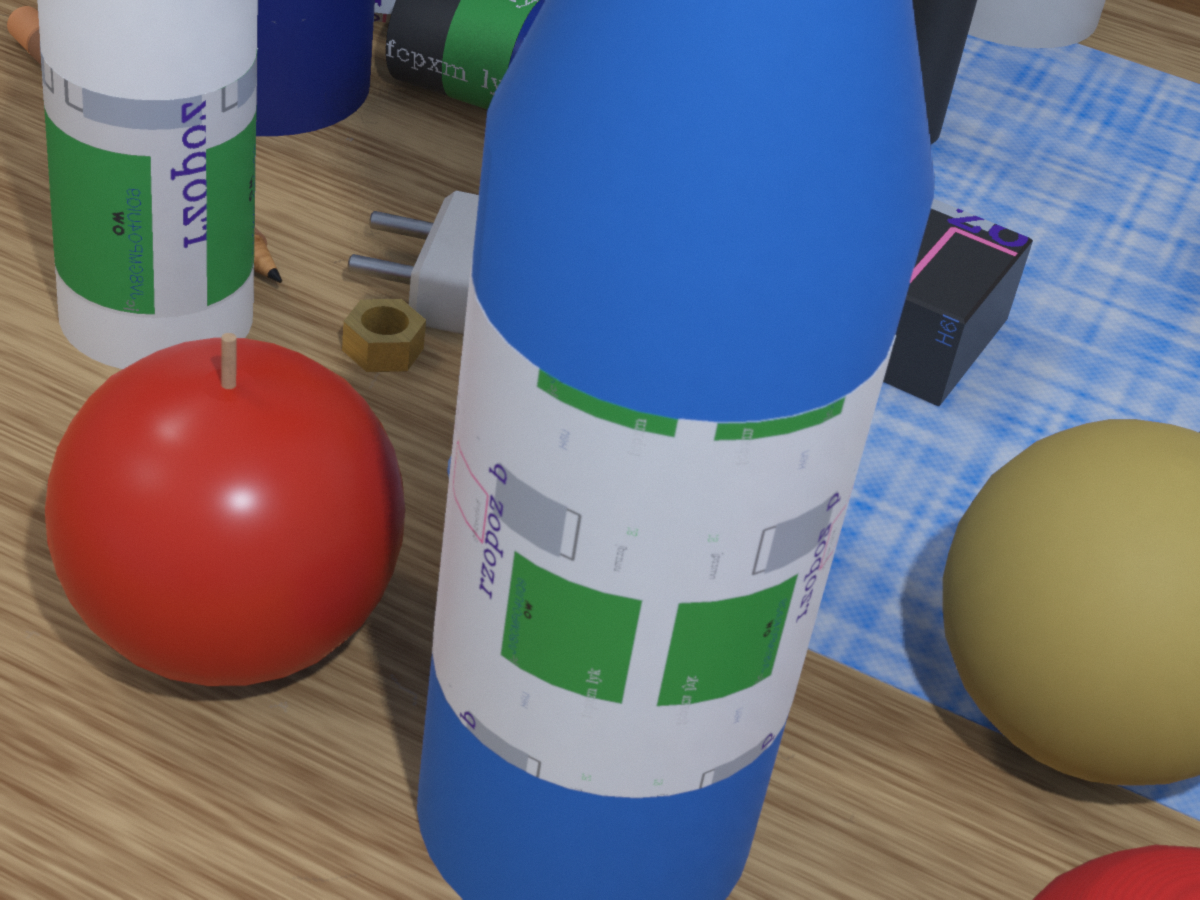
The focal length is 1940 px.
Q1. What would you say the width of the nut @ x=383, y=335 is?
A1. 18 mm

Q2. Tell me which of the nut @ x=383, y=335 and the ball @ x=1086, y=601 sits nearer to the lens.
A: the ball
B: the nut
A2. A: the ball

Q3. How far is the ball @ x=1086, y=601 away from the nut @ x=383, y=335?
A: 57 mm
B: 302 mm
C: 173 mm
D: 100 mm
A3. C: 173 mm

